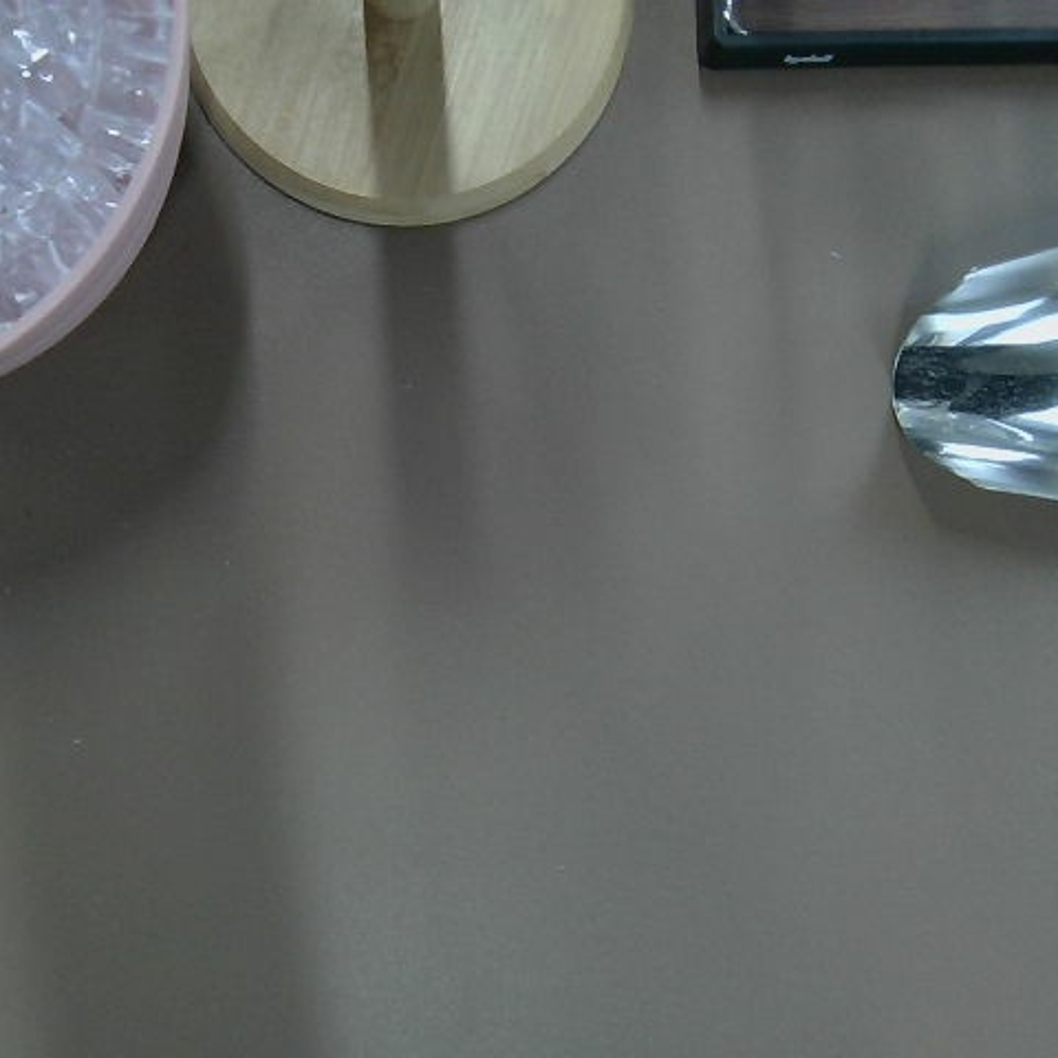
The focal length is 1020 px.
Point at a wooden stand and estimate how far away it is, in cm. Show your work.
Location: (386, 111)
Edge pixels: (208, 112), (600, 112)
Span in pixels = 600 − 208 = 392 px
Real span ≈ 12.8 cm
Depth = focal length × real span / span in pixels = 1020 × 12.8 / 392 = 33.3 cm
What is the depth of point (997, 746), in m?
0.344
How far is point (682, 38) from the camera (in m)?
0.344
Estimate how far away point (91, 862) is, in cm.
33.6
